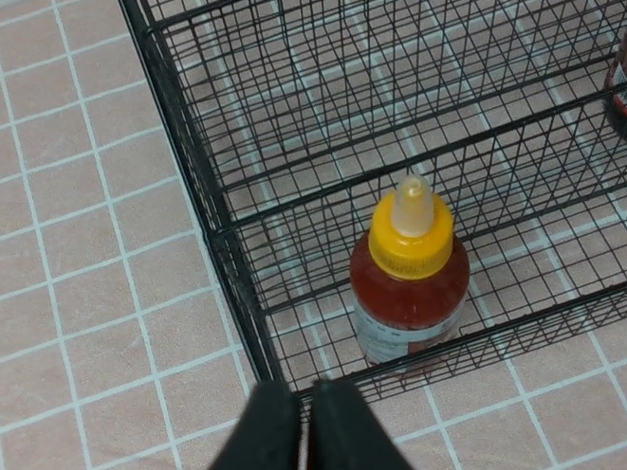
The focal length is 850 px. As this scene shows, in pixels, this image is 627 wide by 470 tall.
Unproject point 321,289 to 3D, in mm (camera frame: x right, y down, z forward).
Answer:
(4, 32, 502)

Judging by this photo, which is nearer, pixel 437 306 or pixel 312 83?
pixel 437 306

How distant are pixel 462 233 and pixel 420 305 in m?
0.18

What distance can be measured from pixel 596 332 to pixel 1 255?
35.7 cm

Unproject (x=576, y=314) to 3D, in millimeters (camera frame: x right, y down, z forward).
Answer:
(136, 41, 448)

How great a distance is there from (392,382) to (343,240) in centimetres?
9.3

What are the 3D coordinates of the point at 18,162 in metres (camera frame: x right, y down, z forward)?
(-0.193, -0.048, 0.555)

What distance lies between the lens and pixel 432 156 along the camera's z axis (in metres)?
0.36

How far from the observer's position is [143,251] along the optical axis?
0.52 m

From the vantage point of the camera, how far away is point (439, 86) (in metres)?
0.55

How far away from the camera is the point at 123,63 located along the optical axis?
578 millimetres

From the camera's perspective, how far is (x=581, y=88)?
54.2 centimetres

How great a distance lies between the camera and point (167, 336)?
50.1 cm

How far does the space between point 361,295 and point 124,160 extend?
0.25 m

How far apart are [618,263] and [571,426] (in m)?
0.10

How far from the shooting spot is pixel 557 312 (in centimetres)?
37.7

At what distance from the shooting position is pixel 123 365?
497 mm

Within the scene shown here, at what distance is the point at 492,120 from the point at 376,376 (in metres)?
0.20

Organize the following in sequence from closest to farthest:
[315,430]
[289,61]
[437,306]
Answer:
[315,430], [437,306], [289,61]

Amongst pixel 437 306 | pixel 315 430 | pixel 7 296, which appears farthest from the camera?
pixel 7 296

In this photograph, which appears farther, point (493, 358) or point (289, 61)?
point (289, 61)

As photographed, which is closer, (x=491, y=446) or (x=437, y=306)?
(x=437, y=306)

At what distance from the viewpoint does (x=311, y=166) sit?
535mm
